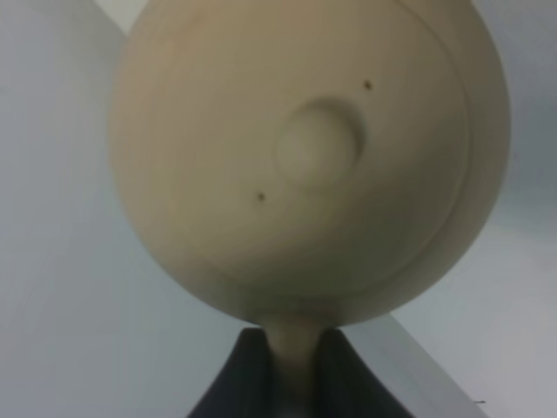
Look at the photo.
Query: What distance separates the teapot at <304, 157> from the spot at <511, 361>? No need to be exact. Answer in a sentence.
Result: The teapot at <304, 157> and the spot at <511, 361> are 20 cm apart.
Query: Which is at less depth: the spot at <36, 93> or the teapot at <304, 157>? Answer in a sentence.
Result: Comparing the spot at <36, 93> and the teapot at <304, 157>, the smaller distance from the camera belongs to the teapot at <304, 157>.
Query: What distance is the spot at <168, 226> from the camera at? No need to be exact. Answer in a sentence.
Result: The camera is separated from the spot at <168, 226> by 10 cm.
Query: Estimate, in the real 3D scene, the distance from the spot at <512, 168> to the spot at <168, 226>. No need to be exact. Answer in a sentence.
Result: A string stretched from the spot at <512, 168> to the spot at <168, 226> would measure 14 cm.
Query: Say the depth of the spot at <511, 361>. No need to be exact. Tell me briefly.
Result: The spot at <511, 361> sits 24 cm from the camera.
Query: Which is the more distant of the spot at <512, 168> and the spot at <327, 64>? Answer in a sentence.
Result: Given the spot at <512, 168> and the spot at <327, 64>, the farther one from the lens is the spot at <512, 168>.
